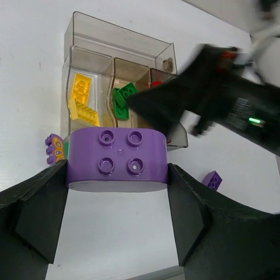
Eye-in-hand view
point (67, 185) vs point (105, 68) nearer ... Point (67, 185)
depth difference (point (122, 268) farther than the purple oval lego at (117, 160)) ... 0.27m
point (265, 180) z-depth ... 0.70m
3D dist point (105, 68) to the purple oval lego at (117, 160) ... 0.35m
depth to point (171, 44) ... 0.51m
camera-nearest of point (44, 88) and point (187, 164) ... Point (44, 88)
